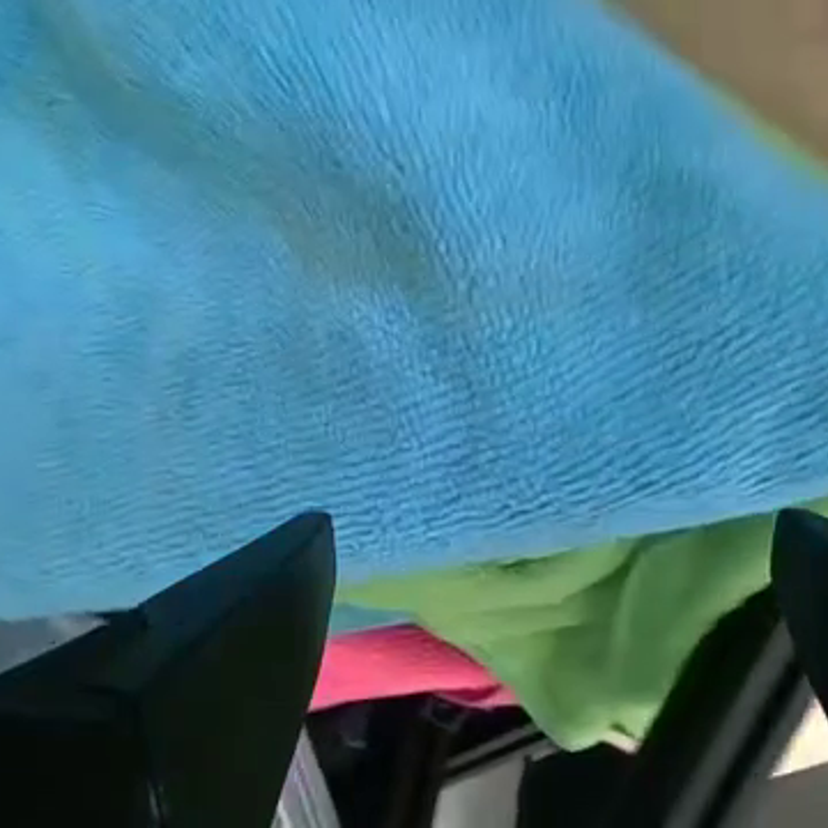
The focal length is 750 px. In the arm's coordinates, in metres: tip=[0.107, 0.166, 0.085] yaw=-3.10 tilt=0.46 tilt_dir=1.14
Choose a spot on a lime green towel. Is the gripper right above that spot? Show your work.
Lime green towel: pixel (583, 622)
Going straight down, the gripper lands at: (587, 420)
Gap right in the image ~ 0.005 m
Gap up in the image ~ -0.079 m
Image right, in the arm's axes = (cos(yaw), sin(yaw)) = (cos(-3.10), sin(-3.10)) = (-0.999, -0.042)
Image up, in the arm's axes = (-sin(yaw), cos(yaw)) = (0.042, -0.999)
Move = gap right * image right + gap up * image up = 0.005 * (-0.999, -0.042) + (-0.079) * (0.042, -0.999) = (-0.008, 0.079) m
Target = tip + move = (0.107, 0.166) + (-0.008, 0.079) = (0.099, 0.245) m
Distance to move = sqrt((-0.008)**2 + 0.079**2) = 0.079 m
Lined up (within 0.02 m)? 0.079 >= 0.02, so no
